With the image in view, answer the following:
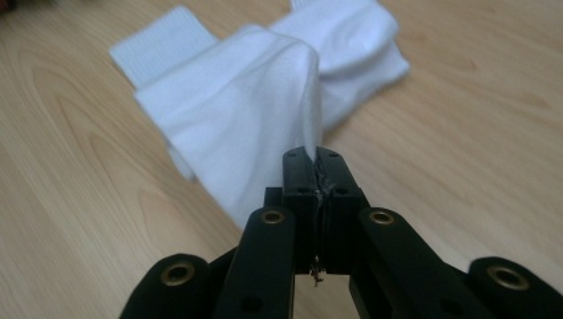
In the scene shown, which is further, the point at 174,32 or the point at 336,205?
the point at 174,32

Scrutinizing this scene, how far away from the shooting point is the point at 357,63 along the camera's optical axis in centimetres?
18.5

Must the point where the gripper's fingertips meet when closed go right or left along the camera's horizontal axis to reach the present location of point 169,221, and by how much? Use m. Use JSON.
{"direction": "left", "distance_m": 0.074}

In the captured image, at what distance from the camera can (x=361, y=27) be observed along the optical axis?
0.20m

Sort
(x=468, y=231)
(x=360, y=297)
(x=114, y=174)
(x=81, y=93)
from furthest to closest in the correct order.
(x=81, y=93) → (x=114, y=174) → (x=468, y=231) → (x=360, y=297)

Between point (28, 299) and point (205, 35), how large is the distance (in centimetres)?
20.1

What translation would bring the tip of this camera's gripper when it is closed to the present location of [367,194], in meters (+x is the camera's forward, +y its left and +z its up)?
(0.057, -0.042, -0.014)

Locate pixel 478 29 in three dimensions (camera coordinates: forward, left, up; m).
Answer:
(0.222, -0.154, 0.100)

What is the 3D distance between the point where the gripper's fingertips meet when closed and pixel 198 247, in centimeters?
8.4

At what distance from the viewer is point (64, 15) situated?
248 mm

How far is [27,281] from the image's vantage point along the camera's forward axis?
0.509ft

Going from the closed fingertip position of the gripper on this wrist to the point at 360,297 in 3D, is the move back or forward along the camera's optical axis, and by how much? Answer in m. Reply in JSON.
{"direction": "back", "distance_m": 0.041}

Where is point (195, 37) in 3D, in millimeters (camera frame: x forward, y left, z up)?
(225, 67, 95)

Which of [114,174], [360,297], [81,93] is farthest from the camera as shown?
[81,93]

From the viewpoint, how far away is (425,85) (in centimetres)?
20.2

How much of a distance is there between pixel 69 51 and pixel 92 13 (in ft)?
0.14

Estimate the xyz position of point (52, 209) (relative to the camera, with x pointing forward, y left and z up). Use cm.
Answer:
(17.2, 13.8, -3.0)

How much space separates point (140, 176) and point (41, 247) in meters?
0.06

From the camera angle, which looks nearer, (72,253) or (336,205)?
(336,205)

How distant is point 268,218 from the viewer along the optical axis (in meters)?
0.07

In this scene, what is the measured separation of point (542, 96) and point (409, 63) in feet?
0.29

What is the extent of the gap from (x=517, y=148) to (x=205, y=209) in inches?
7.71

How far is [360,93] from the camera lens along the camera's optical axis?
0.639 ft

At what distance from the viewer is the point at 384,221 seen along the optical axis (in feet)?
0.23

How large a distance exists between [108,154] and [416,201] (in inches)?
7.64

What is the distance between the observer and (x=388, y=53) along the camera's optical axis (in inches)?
7.67

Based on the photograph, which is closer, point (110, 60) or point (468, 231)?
point (468, 231)
